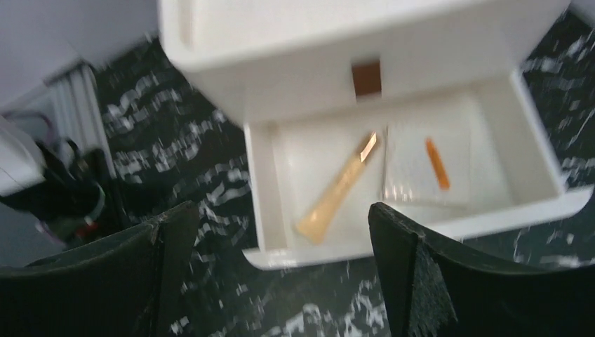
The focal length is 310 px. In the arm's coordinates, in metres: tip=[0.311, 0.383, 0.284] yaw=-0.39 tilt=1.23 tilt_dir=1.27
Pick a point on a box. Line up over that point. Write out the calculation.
Box: at (273, 55)
Where the gripper would land: (333, 245)
Error right in the image ≈ -0.009 m
Error up in the image ≈ 0.104 m
Image right, in the arm's axes = (cos(yaw), sin(yaw)) = (cos(-0.39), sin(-0.39)) = (0.925, -0.380)
Image up, in the arm's axes = (-sin(yaw), cos(yaw)) = (0.380, 0.925)
Move = error right · image right + error up · image up = -0.009 · (0.925, -0.380) + 0.104 · (0.380, 0.925) = (0.031, 0.100) m
Goal = tip + move = (0.311, 0.383) + (0.031, 0.100) = (0.342, 0.483) m
Length of the move = √(0.031² + 0.100²) = 0.105 m
Lined up before the move (within 0.02 m)? 0.105 ≥ 0.02, so no
